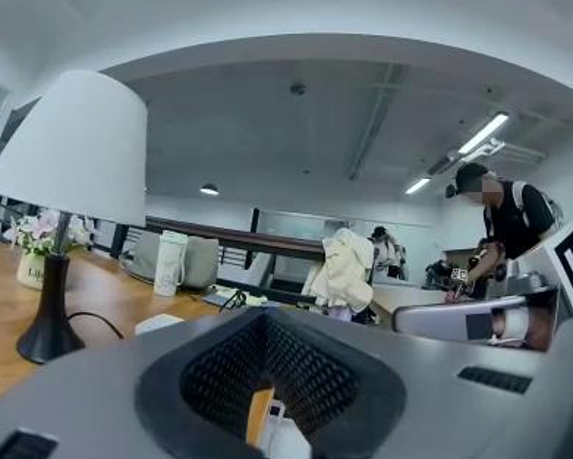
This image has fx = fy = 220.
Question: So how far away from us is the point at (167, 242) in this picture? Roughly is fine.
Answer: around 0.59 metres

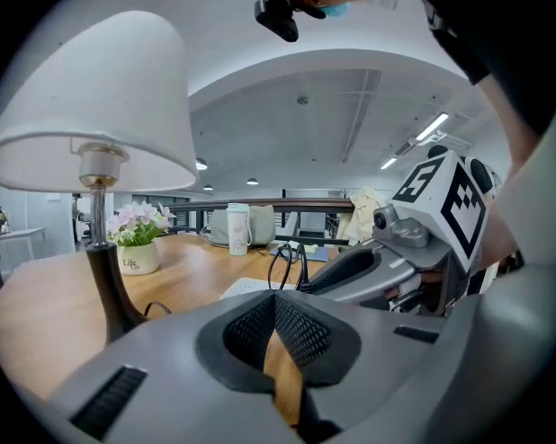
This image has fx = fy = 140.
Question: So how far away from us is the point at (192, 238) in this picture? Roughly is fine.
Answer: around 0.71 metres

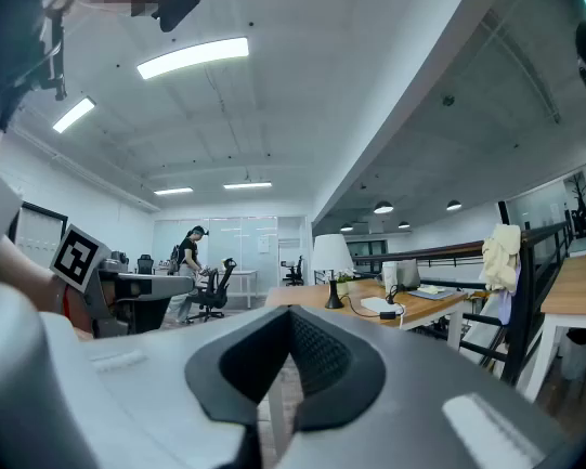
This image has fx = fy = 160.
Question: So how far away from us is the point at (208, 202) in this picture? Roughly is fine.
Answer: around 4.86 metres

